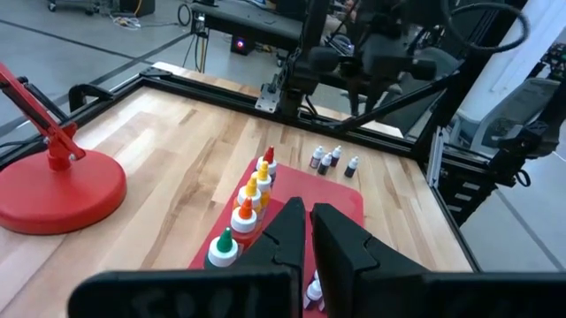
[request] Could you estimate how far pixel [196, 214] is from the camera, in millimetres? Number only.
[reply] 423
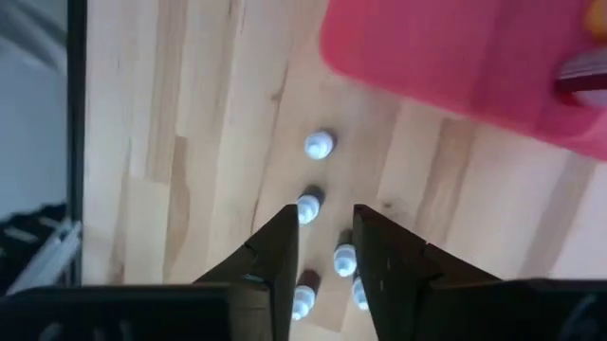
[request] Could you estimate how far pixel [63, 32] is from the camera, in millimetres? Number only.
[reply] 275
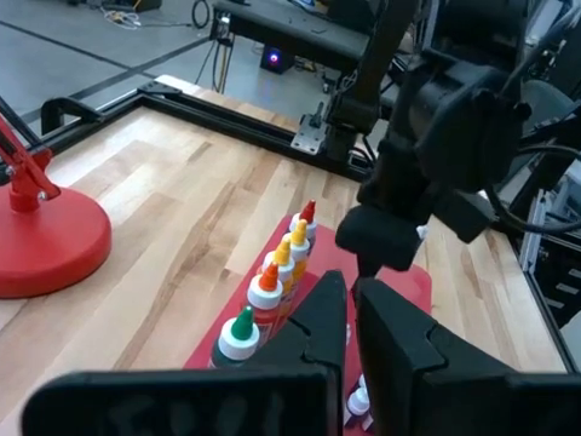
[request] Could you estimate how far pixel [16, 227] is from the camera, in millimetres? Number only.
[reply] 391
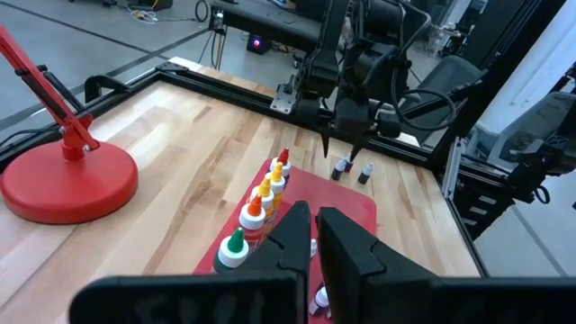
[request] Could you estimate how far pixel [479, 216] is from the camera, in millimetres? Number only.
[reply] 786
